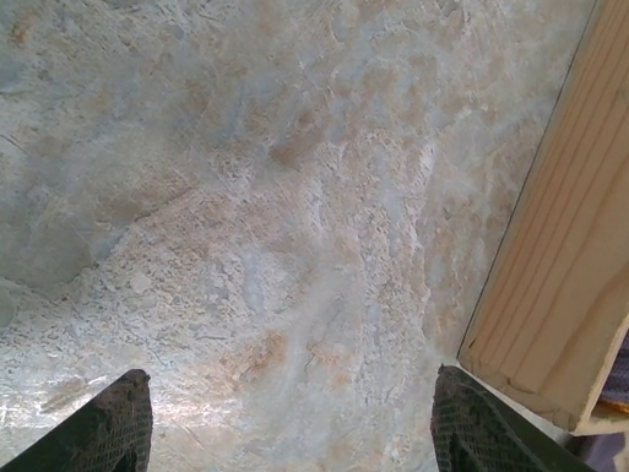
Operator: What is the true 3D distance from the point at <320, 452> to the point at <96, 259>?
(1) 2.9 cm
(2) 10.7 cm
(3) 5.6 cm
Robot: 2
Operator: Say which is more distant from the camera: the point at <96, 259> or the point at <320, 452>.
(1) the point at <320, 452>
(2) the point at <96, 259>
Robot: 1
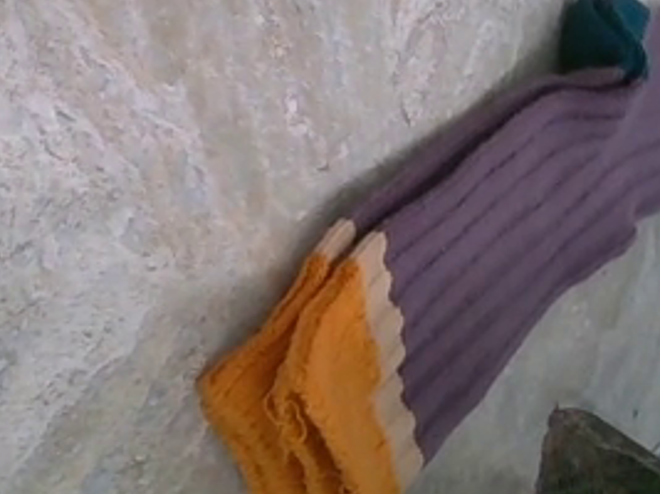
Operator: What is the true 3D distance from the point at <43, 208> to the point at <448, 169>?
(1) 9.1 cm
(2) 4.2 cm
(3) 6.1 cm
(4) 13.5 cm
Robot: 4
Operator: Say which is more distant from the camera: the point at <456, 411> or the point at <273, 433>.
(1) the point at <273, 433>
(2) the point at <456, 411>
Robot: 2
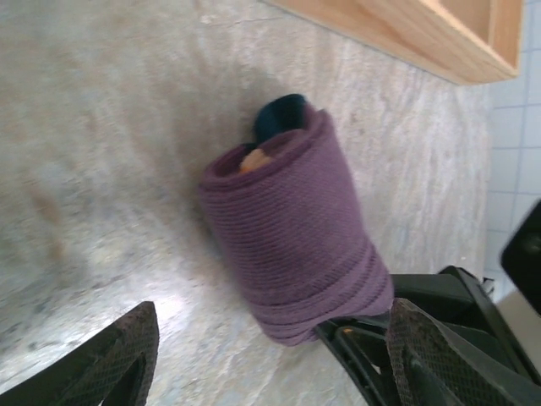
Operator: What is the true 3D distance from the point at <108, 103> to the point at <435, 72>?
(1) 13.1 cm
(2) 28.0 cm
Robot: 2
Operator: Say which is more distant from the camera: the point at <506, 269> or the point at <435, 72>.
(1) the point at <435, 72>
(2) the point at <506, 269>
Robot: 1
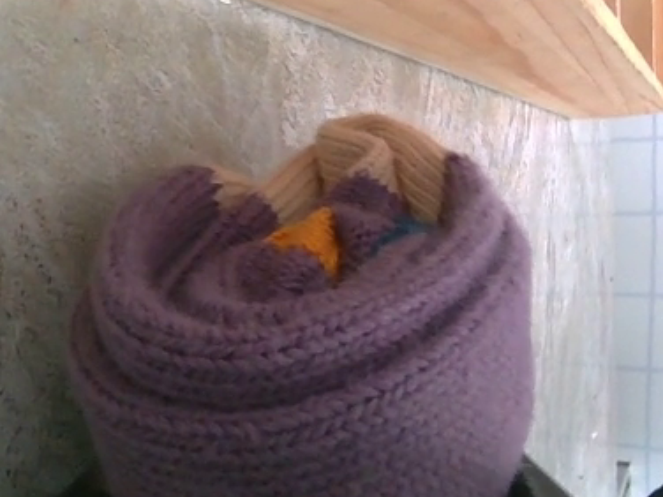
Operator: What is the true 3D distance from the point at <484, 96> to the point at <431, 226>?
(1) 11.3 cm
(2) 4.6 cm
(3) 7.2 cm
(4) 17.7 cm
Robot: 4
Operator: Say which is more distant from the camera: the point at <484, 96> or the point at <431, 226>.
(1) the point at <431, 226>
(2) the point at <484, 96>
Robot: 2
